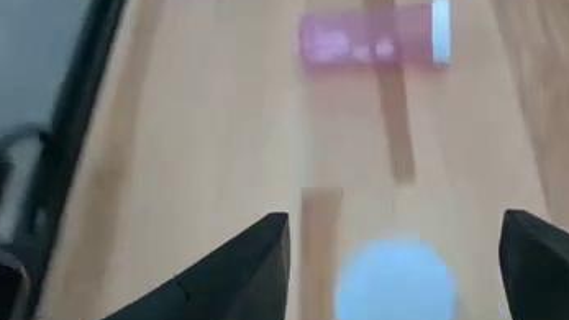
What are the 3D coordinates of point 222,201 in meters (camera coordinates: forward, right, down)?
(0.212, -0.023, 0.016)

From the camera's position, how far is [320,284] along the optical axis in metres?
0.18

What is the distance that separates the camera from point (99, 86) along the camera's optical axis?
26.5 cm

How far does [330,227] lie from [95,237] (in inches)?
3.66

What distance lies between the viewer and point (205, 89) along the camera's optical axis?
246 millimetres

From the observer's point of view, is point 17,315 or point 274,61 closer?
point 17,315

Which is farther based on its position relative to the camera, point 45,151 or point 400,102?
point 45,151

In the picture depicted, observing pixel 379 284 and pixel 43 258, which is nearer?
pixel 379 284

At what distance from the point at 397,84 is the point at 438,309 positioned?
12.9 cm

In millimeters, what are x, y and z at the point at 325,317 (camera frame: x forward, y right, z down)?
(177, 14, 52)

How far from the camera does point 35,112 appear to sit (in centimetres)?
27.4

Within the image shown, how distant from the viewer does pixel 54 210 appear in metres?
0.23

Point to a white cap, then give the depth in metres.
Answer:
(394,306), 0.112 metres

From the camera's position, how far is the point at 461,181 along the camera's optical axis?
7.45 inches

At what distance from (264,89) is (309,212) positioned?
66 millimetres

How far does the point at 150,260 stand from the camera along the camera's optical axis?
8.09 inches

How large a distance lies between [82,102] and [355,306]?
0.19m

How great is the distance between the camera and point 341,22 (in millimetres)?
226
